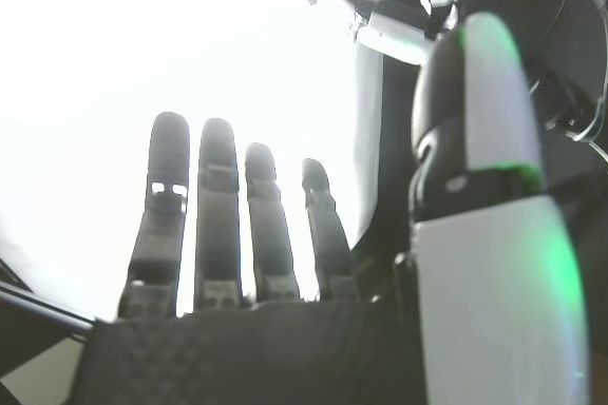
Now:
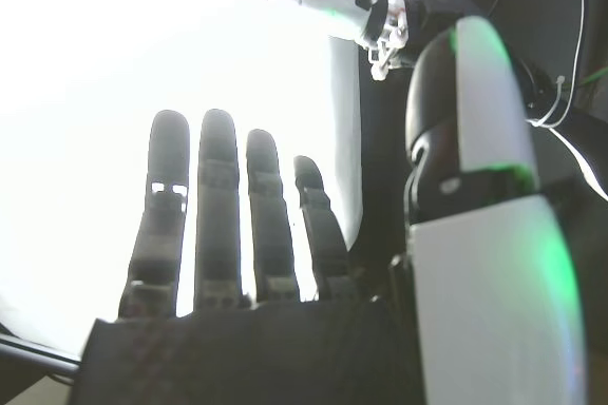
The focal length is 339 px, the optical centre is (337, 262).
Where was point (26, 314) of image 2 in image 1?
[45, 272]
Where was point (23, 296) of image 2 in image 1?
[43, 254]
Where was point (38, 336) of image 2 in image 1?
[56, 295]
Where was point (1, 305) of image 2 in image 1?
[22, 261]
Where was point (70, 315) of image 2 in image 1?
[87, 277]
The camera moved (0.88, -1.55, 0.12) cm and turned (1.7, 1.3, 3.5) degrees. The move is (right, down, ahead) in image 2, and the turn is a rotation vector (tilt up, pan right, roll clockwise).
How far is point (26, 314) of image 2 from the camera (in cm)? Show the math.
Same point in image 1: (45, 272)
Lens distortion: too large to triangulate
Depth ≈ 34.9 cm
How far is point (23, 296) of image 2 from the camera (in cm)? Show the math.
Same point in image 1: (43, 254)
Lens distortion: too large to triangulate
Depth ≈ 34.3 cm
